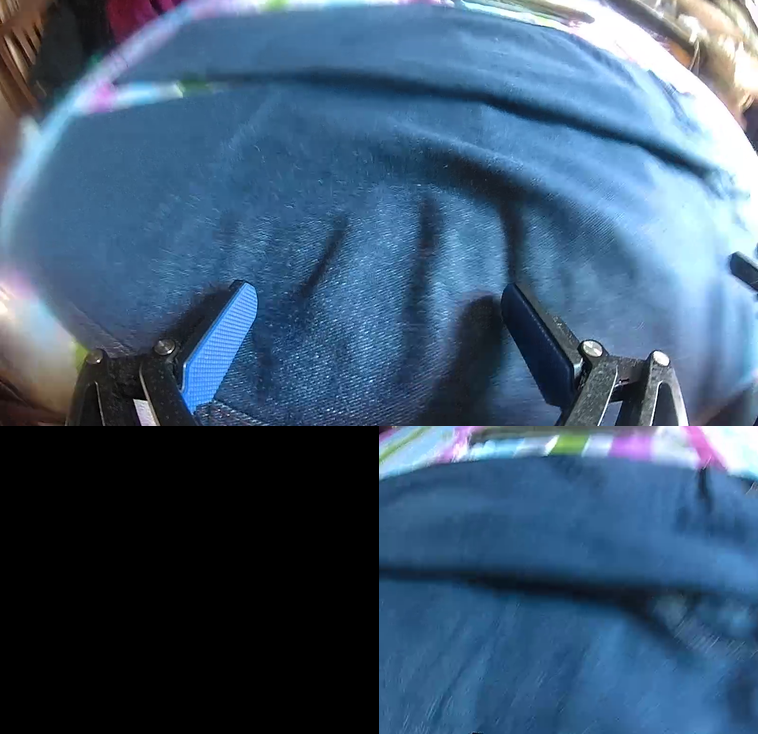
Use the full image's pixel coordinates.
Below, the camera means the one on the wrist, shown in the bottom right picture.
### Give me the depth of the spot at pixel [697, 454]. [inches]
16.4 inches

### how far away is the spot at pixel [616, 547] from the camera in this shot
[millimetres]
211 millimetres

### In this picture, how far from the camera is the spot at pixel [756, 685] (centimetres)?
14.0 centimetres

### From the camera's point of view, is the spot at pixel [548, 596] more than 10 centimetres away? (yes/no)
yes

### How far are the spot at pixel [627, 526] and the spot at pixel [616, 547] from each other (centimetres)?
3.1 centimetres

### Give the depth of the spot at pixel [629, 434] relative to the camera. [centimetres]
45.5 centimetres

